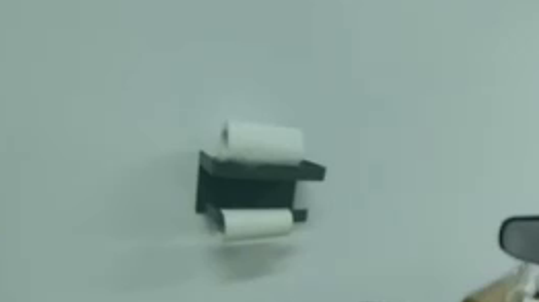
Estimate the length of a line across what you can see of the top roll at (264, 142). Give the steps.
Actual size ≈ 10.7 cm
Opposite edges: (222, 140), (304, 145)
Size in pixels = √((304 − 222)² + (145 − 140)²) = 82 px
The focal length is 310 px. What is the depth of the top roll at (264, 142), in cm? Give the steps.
Distance = focal length × actual size ÷ size in pixels = 310 × 10.7 ÷ 82 = 40.5 cm
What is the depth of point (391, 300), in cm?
72.1
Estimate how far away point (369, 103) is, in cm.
58.5
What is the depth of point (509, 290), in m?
0.993
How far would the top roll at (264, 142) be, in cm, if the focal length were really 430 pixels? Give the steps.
Distance = focal length × actual size ÷ size in pixels = 430 × 10.7 ÷ 82 = 56.1 cm
